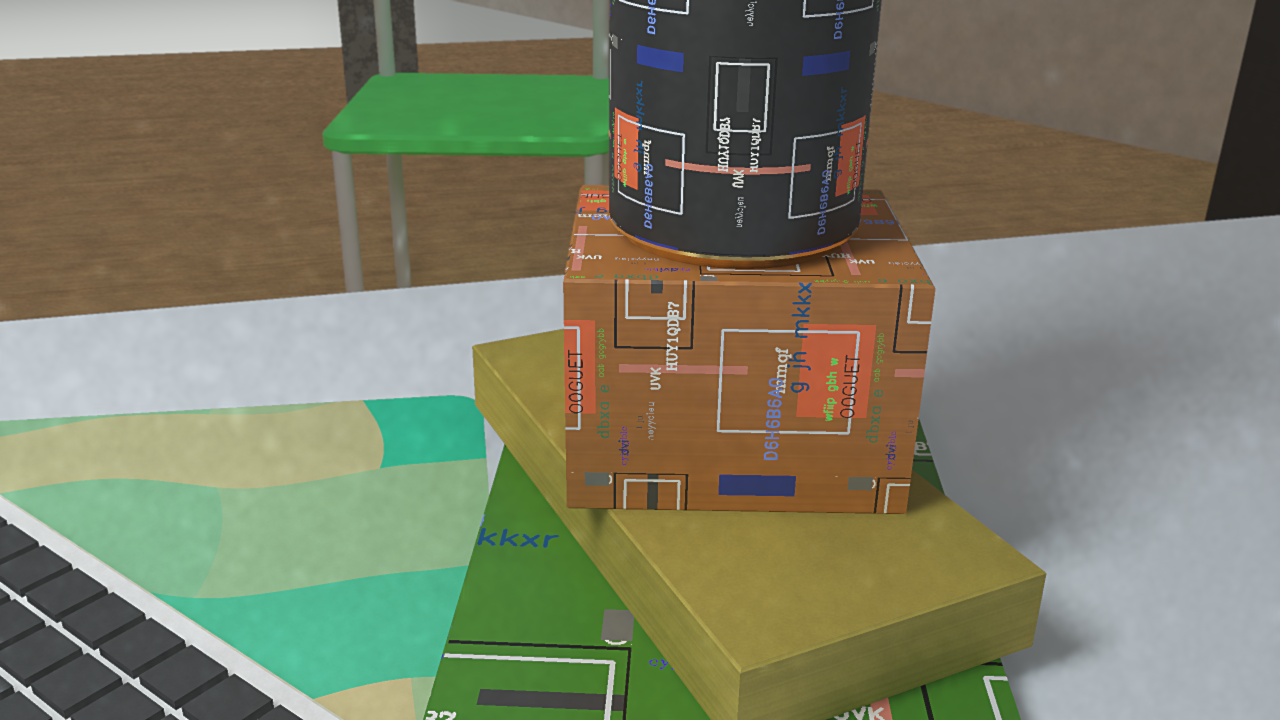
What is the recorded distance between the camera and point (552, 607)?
0.354 meters

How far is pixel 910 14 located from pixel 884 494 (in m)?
3.771

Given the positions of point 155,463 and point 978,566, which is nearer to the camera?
point 978,566

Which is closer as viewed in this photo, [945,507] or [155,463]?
[945,507]

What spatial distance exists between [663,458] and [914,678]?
0.298 ft

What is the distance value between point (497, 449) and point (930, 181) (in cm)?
284.1

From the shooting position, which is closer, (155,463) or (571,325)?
(571,325)

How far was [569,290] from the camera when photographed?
321 millimetres

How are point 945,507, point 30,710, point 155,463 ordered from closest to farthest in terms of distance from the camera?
point 30,710, point 945,507, point 155,463

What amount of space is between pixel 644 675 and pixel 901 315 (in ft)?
0.395

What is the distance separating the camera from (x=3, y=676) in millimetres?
318

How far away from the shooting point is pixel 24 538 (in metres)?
0.370

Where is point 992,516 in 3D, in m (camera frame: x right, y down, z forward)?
(0.123, 0.055, 0.419)

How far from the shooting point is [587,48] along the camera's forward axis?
4591mm

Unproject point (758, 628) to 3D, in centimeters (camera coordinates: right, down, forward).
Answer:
(3.0, 6.8, 30.4)

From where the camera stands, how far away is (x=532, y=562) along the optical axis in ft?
1.226

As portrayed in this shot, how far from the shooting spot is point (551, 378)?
42.8cm

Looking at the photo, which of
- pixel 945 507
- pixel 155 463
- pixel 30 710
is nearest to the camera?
pixel 30 710

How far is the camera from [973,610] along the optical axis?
1.052ft

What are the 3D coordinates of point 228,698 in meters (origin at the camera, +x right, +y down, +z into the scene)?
(-0.106, 0.087, 0.307)

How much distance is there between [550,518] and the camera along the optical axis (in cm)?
39.6

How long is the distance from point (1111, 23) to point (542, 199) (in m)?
1.735

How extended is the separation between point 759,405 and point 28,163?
10.895 feet
